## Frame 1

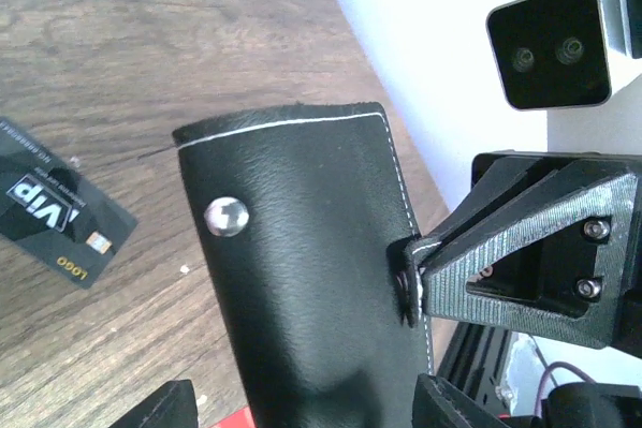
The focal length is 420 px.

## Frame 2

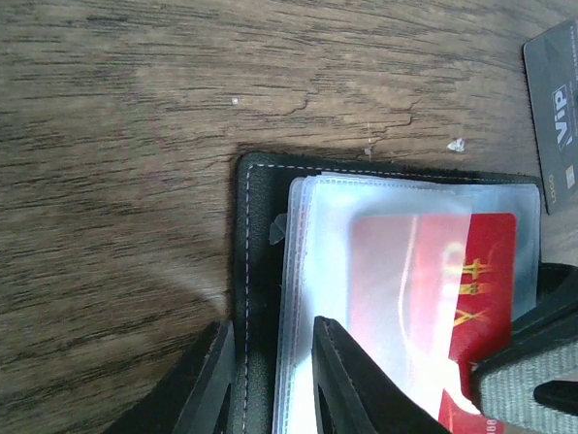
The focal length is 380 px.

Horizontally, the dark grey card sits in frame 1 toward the left.
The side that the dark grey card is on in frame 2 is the right.
